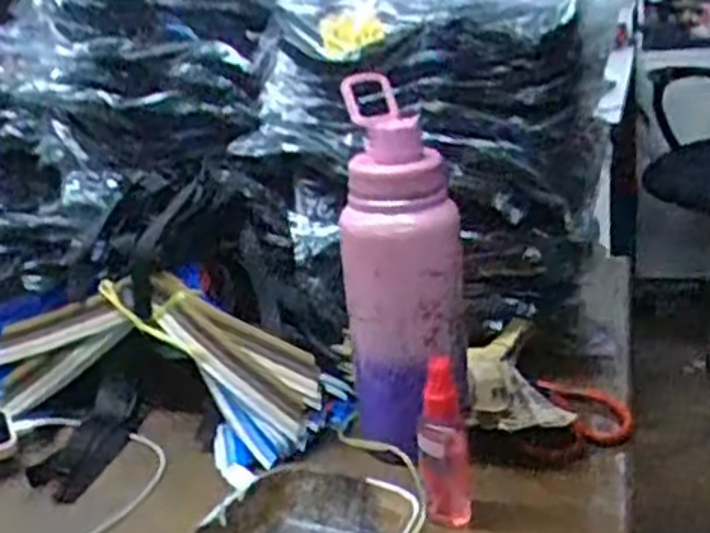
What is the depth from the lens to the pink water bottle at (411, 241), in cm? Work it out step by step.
Edge pixels: (389, 80), (401, 451)
Real size across the line of sight ~ 28.4 cm
Apparent size = sqrt((401 - 389)**2 + (451 - 80)**2) = 371 px
Focal length ~ 910 px
Depth = focal length * real size / apparent size = 910 * 28.4 / 371 = 69.7 cm
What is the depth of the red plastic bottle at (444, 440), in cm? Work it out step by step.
Edge pixels: (434, 356), (452, 527)
Real size across the line of sight ~ 11.7 cm
Apparent size = sqrt((452 - 434)**2 + (527 - 356)**2) = 172 px
Depth = focal length * real size / apparent size = 910 * 11.7 / 172 = 61.9 cm
